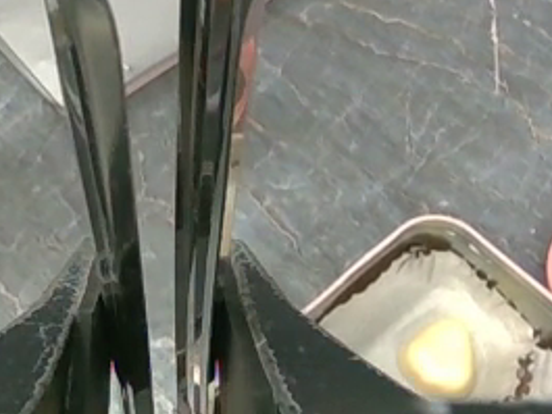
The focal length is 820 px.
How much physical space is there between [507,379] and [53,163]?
233 millimetres

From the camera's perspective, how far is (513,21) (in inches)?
17.28

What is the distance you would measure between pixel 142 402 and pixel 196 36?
64 millimetres

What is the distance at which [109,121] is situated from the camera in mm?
98

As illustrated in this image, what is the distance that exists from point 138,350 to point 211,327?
0.012 metres

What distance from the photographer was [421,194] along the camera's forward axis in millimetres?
392

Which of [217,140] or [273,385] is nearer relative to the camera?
[273,385]

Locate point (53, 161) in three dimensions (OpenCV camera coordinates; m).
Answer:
(-0.115, -0.023, 0.408)

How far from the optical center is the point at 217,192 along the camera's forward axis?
112 mm

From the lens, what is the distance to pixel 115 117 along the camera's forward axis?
9.8 centimetres

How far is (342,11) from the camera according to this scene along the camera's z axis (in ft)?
1.467

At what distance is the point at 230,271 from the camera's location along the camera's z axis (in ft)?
0.415

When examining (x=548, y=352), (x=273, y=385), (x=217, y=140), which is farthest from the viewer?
(x=548, y=352)

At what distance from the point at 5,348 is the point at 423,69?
1.184 ft

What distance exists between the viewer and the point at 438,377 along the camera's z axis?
33.0cm

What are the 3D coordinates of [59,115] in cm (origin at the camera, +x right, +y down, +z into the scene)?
(-11.5, -4.9, 42.1)

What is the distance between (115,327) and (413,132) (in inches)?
12.10

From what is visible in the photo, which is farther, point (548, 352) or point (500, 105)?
point (500, 105)

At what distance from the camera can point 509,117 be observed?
1.347 ft

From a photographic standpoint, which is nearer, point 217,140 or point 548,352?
point 217,140

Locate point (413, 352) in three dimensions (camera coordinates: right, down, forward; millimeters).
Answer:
(53, 57, 336)

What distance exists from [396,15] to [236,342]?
14.49 inches

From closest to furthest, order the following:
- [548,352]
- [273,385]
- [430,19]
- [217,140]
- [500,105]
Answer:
[273,385]
[217,140]
[548,352]
[500,105]
[430,19]
